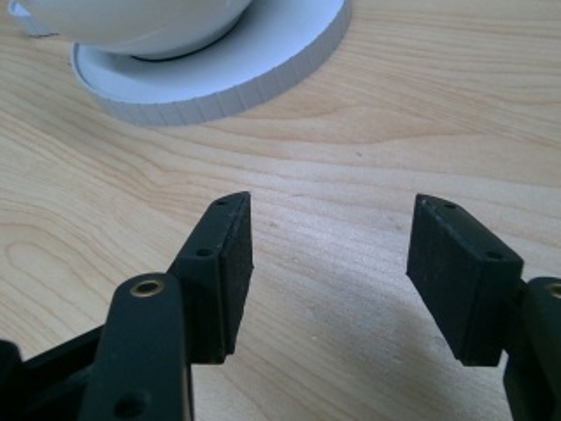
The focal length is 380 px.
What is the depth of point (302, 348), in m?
0.123
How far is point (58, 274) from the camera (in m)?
0.156
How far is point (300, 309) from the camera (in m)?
0.130
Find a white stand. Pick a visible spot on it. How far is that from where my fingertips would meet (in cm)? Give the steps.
Where the fingertips would meet: pixel (331, 232), depth ≈ 11.2 cm
White stand: pixel (202, 86), depth ≈ 18.3 cm
Forward = object depth − fingertip depth = 18.3 − 11.2 = 7.1 cm
Right of the fingertips ≈ -5.6 cm
Down from the fingertips ≈ -6.6 cm
Total distance = √(forward² + right² + down²) = √(7.1² + (-5.6)² + (-6.6)²) = 11.2 cm
